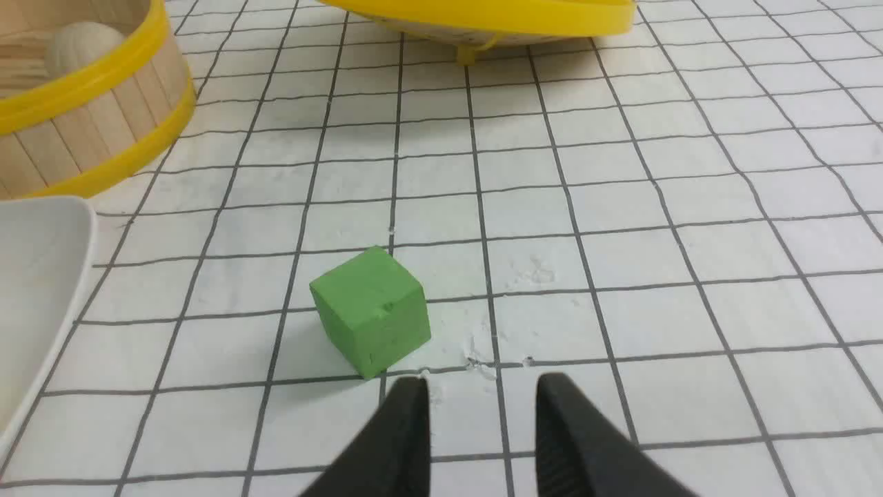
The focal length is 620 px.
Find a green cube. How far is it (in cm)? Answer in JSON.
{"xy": [372, 311], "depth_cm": 24.4}
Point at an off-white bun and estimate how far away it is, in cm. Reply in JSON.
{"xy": [76, 45], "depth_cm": 37.8}
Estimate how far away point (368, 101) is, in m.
0.439
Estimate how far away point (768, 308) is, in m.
0.277
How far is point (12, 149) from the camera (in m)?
0.339
